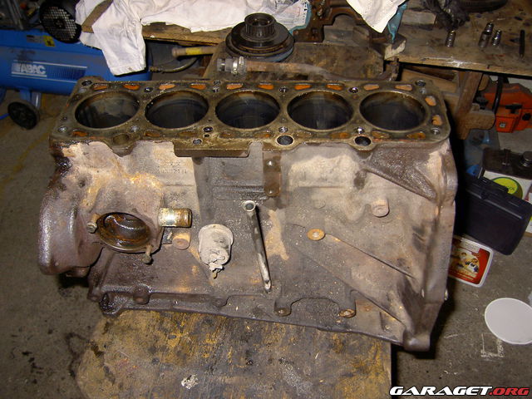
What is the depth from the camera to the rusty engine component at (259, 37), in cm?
122.0
